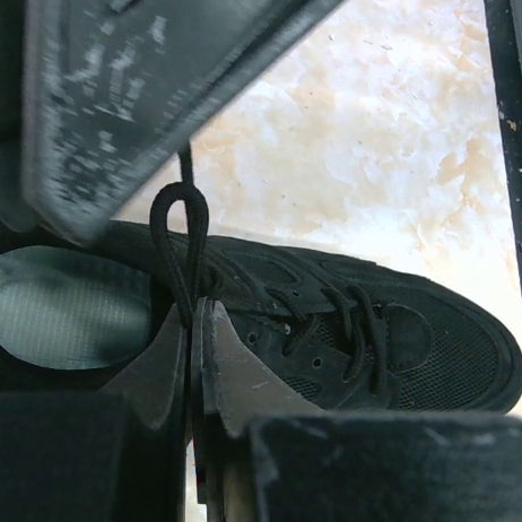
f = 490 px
Q1. To crop this photo so the shoe is cut out but the smooth pale insole stays in, which side should be trimmed: right or left?
A1. right

Q2. If you stuck a marker halfway between the smooth pale insole and the shoe, which side of the marker would the smooth pale insole be on, left or right?
A2. left

